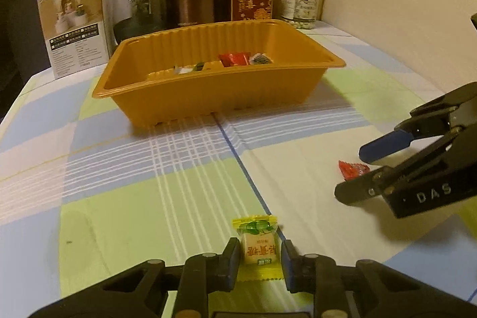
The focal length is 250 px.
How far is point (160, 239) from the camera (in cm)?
17.2
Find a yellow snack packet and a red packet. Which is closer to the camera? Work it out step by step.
Yellow snack packet: at (261, 264), depth ≈ 15.5 cm
Red packet: at (351, 170), depth ≈ 21.7 cm
Compare the depths: 15.5 < 21.7
Answer: yellow snack packet
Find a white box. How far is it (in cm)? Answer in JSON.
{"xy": [92, 37], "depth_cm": 33.8}
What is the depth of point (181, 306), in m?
0.064
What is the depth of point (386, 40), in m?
0.493
